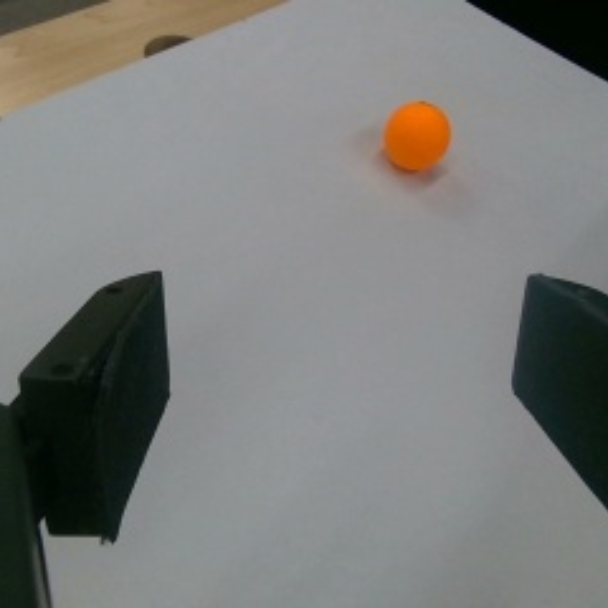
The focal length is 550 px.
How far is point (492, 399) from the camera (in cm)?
26.2
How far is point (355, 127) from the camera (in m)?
0.36
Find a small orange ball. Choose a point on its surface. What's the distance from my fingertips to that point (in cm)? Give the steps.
Where the fingertips would meet: at (336, 335), depth ≈ 11.2 cm
Small orange ball: at (419, 135), depth ≈ 32.1 cm
Ahead = object depth − fingertip depth = 32.1 − 11.2 = 20.9 cm
Right of the fingertips ≈ 6.9 cm
Down from the fingertips ≈ -10.5 cm
Total distance = √(ahead² + right² + down²) = √(20.9² + 6.9² + (-10.5)²) = 24.4 cm
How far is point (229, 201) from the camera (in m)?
0.31
